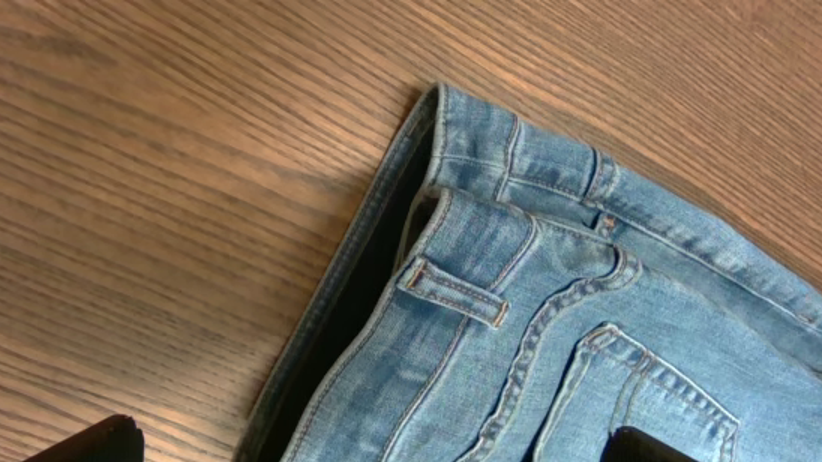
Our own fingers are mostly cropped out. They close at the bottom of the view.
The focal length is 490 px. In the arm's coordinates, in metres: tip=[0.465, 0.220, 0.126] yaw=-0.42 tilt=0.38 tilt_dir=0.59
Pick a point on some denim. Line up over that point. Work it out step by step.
Denim: pixel (681, 359)
Spot straight below the gripper: (312, 308)
Gap right in the image ≈ 0.184 m
Gap up in the image ≈ -0.030 m
Image right, in the arm's axes = (cos(yaw), sin(yaw)) = (cos(-0.42), sin(-0.42)) = (0.913, -0.408)
Image up, in the arm's axes = (-sin(yaw), cos(yaw)) = (0.408, 0.913)
Move = gap right × image right + gap up × image up = 0.184 × (0.913, -0.408) + (-0.030) × (0.408, 0.913) = (0.156, -0.102) m
Goal = tip + move = (0.465, 0.220) + (0.156, -0.102) = (0.621, 0.118) m
Length of the move = √(0.156² + (-0.102)²) = 0.186 m
Lined up before moving (within 0.02 m)? 0.186 ≥ 0.02, so no
